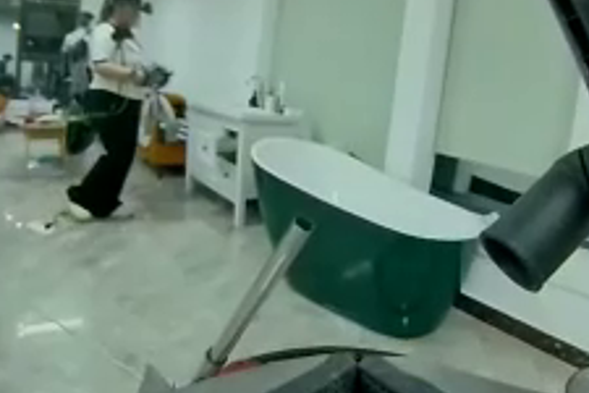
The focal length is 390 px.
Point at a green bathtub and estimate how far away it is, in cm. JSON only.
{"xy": [383, 258], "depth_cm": 156.5}
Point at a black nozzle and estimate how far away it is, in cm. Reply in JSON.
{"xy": [582, 192], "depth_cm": 16.3}
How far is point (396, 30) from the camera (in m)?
2.42
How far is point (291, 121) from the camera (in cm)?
278.9
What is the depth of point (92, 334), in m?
1.32
